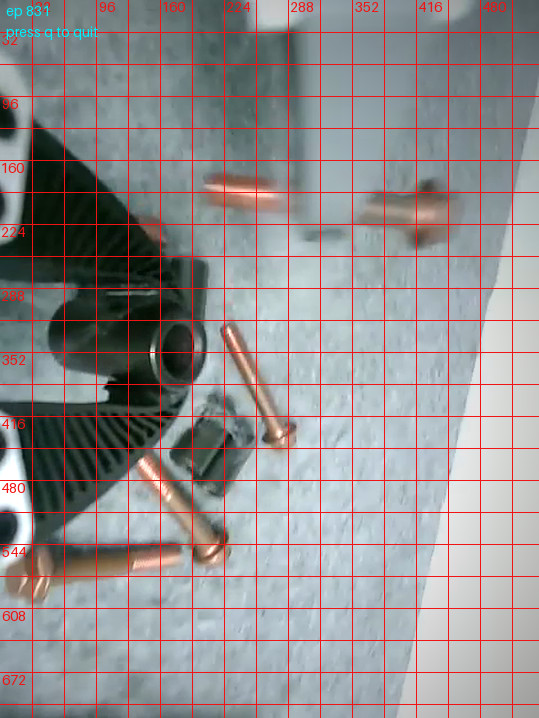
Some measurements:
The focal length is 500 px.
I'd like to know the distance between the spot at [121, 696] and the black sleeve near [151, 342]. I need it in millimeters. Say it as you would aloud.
One hundred eighty-eight millimetres
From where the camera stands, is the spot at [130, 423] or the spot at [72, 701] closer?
The spot at [130, 423]
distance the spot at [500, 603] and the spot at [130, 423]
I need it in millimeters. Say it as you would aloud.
Three hundred seventy-one millimetres
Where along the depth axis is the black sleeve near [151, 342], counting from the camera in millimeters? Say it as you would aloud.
One hundred four millimetres
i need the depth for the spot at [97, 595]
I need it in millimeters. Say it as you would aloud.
Two hundred eight millimetres
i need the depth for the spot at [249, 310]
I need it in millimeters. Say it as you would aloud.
Two hundred sixty-three millimetres
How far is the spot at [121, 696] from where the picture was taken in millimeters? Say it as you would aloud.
Two hundred eighteen millimetres
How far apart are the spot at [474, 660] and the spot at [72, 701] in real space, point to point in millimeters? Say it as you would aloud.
Two hundred ninety-three millimetres
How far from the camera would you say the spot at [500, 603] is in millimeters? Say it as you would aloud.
Three hundred seventy-four millimetres
